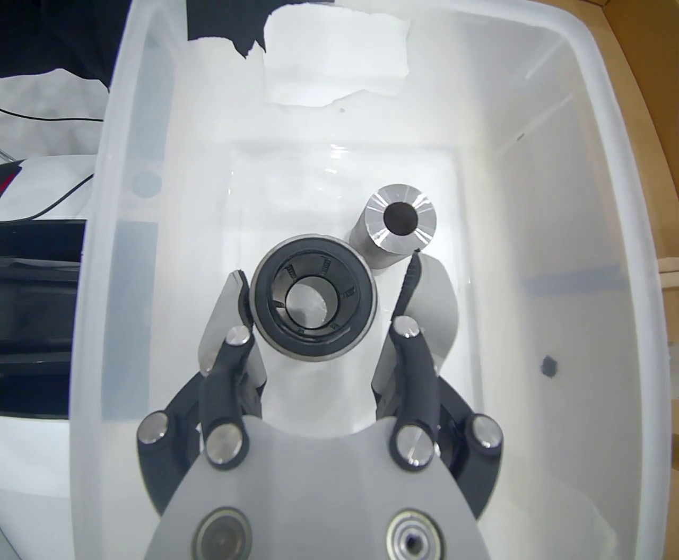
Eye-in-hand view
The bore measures 0.02 meters across.
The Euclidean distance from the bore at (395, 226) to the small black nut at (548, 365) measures 0.10 meters.
